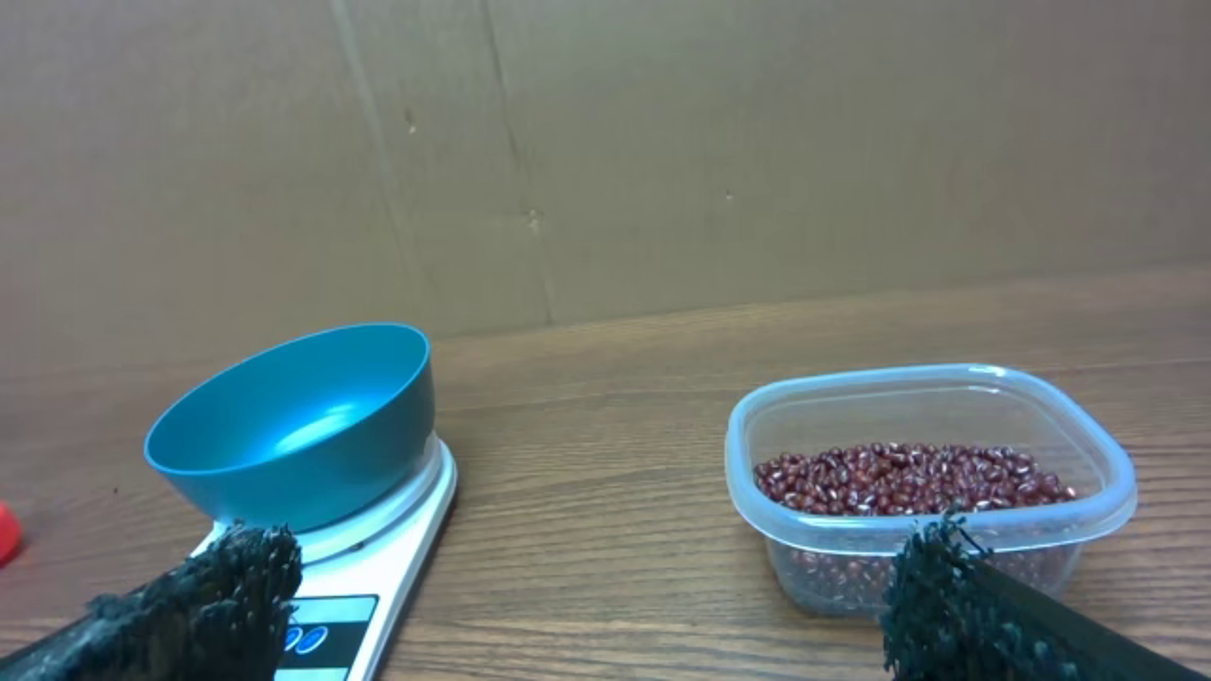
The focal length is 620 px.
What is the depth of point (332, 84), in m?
0.581
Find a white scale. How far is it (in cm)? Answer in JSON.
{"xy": [364, 551], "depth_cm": 34.8}
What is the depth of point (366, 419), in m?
0.324
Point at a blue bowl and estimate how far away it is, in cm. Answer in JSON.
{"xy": [343, 447], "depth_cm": 32.0}
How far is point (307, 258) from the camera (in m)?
0.664
